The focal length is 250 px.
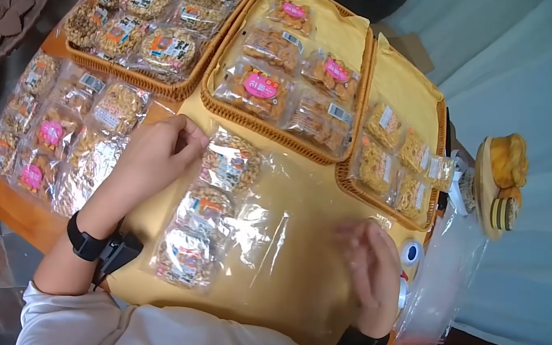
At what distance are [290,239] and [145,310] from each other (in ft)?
0.761

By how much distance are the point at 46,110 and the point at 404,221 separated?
64.4cm

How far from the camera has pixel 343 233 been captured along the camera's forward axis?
1.030ft

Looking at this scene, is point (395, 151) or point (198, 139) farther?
point (395, 151)

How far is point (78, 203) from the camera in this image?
26.5 cm

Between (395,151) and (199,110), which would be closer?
(199,110)

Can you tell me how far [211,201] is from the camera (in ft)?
1.074

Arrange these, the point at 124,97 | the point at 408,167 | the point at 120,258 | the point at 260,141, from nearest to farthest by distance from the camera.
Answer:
1. the point at 120,258
2. the point at 124,97
3. the point at 260,141
4. the point at 408,167

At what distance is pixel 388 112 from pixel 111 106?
44.0 centimetres

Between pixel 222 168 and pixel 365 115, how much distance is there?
10.07 inches

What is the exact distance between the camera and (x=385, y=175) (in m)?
0.381

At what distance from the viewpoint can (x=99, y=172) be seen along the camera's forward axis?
27.9 cm

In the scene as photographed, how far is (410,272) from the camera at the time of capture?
444 mm

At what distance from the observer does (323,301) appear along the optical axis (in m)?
0.367

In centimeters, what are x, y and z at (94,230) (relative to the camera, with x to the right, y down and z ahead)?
(-19.7, 6.4, 21.8)

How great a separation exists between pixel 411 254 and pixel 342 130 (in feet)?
0.980

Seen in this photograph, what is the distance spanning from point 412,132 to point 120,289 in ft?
1.849

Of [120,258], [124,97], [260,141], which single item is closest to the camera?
[120,258]

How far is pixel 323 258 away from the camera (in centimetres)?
37.2

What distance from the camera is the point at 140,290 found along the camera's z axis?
11.50 inches

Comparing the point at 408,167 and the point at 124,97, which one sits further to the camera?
the point at 408,167

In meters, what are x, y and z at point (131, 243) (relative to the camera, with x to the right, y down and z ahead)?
(-0.174, 0.088, 0.261)

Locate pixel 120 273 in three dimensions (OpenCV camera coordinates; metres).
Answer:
(-0.219, 0.149, 0.290)
